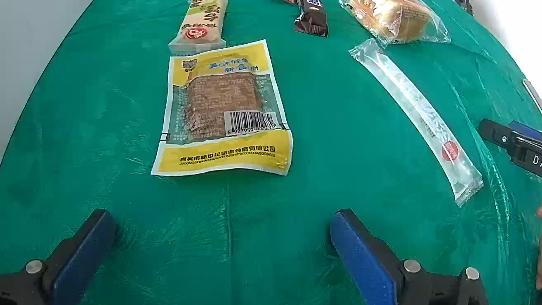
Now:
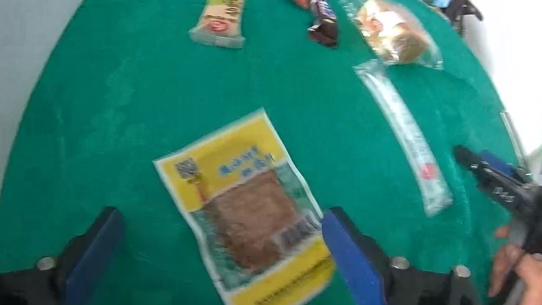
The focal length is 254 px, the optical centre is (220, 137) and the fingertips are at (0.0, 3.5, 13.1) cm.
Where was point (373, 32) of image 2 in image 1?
[366, 13]
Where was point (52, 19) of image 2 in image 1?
[39, 48]
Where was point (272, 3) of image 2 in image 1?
[256, 4]
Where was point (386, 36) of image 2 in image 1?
[379, 14]
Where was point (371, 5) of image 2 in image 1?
out of view
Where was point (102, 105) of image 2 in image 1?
[85, 121]
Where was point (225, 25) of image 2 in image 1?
[203, 31]
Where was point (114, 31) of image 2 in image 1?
[98, 52]
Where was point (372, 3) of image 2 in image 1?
out of view
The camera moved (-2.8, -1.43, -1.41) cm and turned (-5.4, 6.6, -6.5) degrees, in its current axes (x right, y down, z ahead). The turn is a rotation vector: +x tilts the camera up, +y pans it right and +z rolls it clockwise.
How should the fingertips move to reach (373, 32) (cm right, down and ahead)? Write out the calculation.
Match in image 1: (366, 13)
Lens distortion: significant, but it mostly cancels in the depth
With the camera's turn undone = (366, 13) rotated by (5.4, -6.6, 6.5) degrees = (349, 7)
Shift in y = 7 - 32 = -25 px
Pixels from centre = 7 - 137 = -130 px
Depth = (focal length * move down - pixels from centre * move ahead) / shift = (254 * (-1.43) - (-130) * (-1.41)) / (-25) = (-363.22 - 183.3) / (-25) = -546.52 / (-25) = 21.9 cm
Right of the camera ≈ 16.5 cm
Down from the camera ≈ -11.3 cm
Offset = (right, down, depth) - fingertips = (16.5, -11.3, 21.9) - (0.0, 3.5, 13.1) = (16.5, -14.8, 8.8) cm
Between the fingers? no
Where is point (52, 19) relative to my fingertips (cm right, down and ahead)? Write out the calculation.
Match in image 1: (39, 48)
Lens distortion: too large to triangulate
Depth by eye ≈ 15.7 cm
Right of the camera ≈ -13.8 cm
Down from the camera ≈ -9.6 cm
Offset = (right, down, depth) - fingertips = (-13.8, -9.6, 15.7) - (0.0, 3.5, 13.1) = (-13.8, -13.1, 2.6) cm
Between the fingers? no
